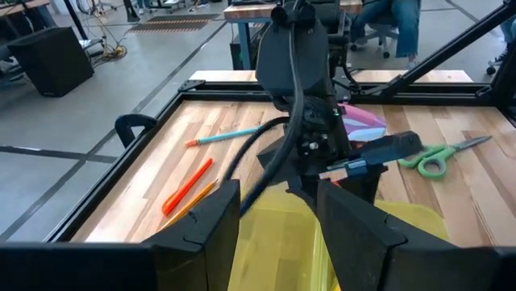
1. Should the gripper head left in the camera's view if it wants to get sideways closer to the pink stapler?
no
2. For someone facing the lens head-on, which arm, left or right, would have to reach across their body to touch the pink stapler?
right
